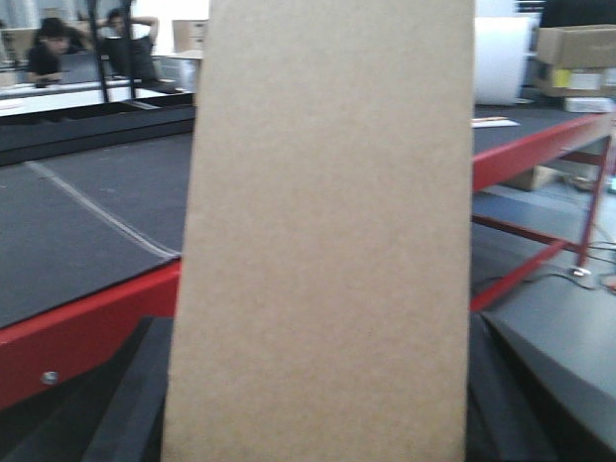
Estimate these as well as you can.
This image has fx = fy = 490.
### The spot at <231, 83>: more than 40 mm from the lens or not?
yes

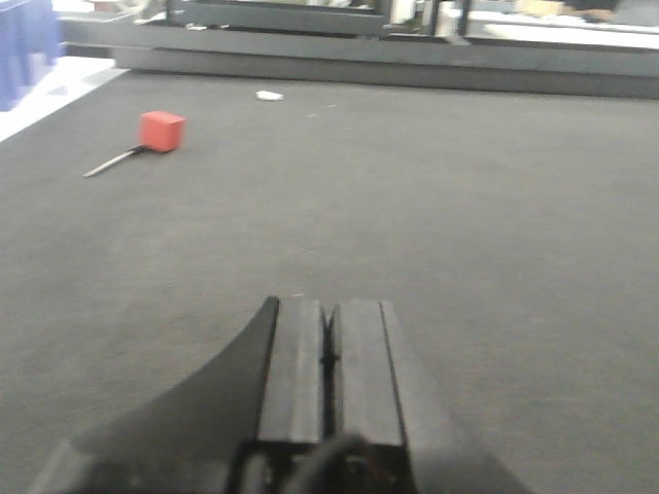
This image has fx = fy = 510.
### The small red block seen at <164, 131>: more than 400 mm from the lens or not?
yes

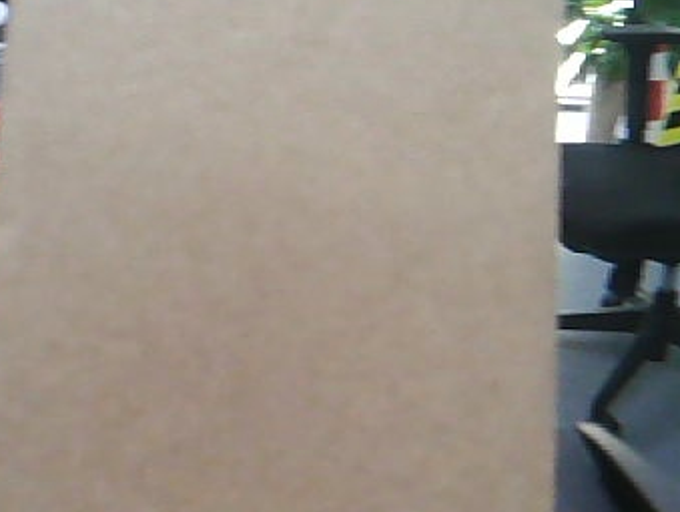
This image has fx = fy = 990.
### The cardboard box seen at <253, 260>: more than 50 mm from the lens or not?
yes

